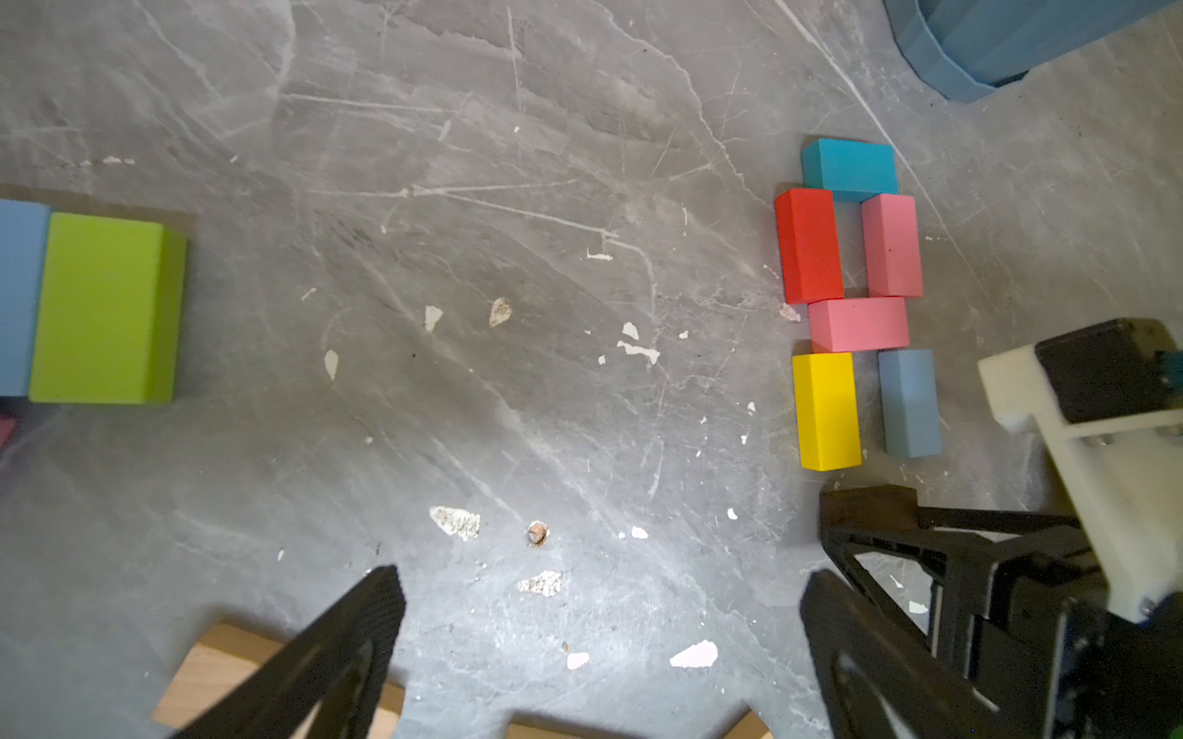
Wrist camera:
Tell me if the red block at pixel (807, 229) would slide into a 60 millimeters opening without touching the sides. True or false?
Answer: True.
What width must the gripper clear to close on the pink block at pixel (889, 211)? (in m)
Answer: 0.032
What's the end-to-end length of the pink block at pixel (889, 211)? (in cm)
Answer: 6.0
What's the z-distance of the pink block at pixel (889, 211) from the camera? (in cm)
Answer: 25.7
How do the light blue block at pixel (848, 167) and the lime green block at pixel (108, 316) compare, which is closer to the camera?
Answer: lime green block
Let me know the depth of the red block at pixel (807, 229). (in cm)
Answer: 23.7
